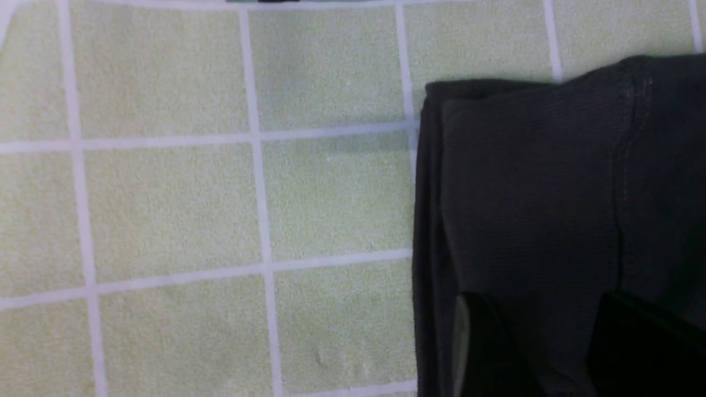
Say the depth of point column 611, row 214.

14.1 centimeters

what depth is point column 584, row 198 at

14.1 centimeters

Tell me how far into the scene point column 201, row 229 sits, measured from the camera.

14.2 centimeters

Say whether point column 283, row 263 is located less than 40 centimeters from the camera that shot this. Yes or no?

yes

